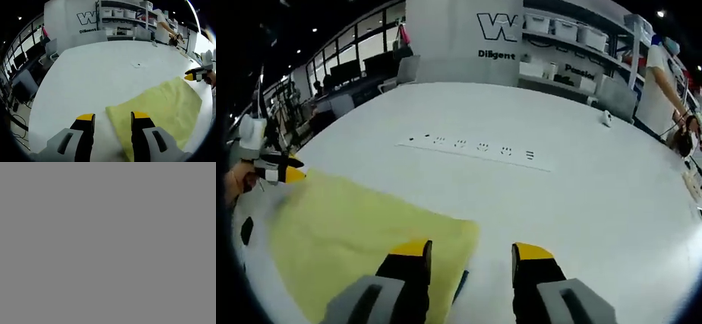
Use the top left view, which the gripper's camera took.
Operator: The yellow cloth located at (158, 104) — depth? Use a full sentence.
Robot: The depth of the yellow cloth located at (158, 104) is 146 mm.
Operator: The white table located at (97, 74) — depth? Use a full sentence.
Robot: The depth of the white table located at (97, 74) is 256 mm.
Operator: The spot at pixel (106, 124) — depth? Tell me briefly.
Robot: The depth of the spot at pixel (106, 124) is 129 mm.
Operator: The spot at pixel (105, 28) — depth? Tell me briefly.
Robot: The depth of the spot at pixel (105, 28) is 1623 mm.
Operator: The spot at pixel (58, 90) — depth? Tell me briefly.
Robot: The depth of the spot at pixel (58, 90) is 201 mm.
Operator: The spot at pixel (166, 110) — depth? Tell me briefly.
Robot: The depth of the spot at pixel (166, 110) is 128 mm.
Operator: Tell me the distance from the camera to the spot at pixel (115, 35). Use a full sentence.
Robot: Looking through the camera, the spot at pixel (115, 35) is about 1599 mm away.
